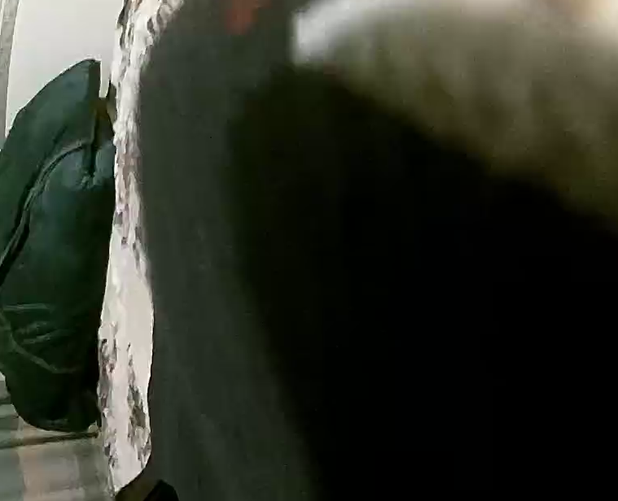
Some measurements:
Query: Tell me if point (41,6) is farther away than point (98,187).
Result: yes
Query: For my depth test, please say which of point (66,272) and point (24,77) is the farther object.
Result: point (24,77)
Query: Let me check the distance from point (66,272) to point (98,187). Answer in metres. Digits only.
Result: 0.163
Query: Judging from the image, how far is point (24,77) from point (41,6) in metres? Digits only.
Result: 0.191
